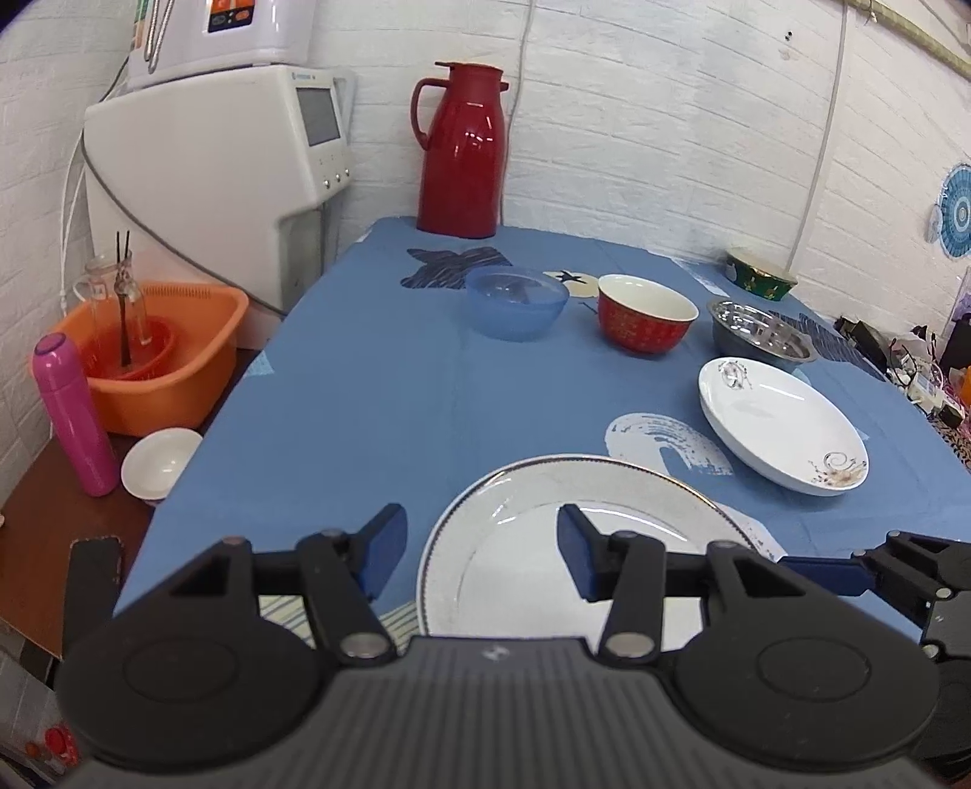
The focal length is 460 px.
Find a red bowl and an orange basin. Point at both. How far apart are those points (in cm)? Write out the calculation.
Red bowl: at (644, 322), depth ~ 40.1 cm
Orange basin: at (192, 392), depth ~ 45.1 cm
Difference in the image plane ~ 50.5 cm
Depth difference = 45.1 - 40.1 = 5.0 cm
Straight-line distance = sqrt(difference in the image plane**2 + depth difference**2) = sqrt(50.5**2 + 5.0**2) = 50.7 cm
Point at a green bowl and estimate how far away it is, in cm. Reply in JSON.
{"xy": [759, 277], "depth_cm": 72.6}
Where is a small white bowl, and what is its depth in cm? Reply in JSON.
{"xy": [161, 465], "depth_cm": 41.4}
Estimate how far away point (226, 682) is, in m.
0.044
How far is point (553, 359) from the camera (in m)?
0.407
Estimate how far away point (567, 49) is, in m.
0.615
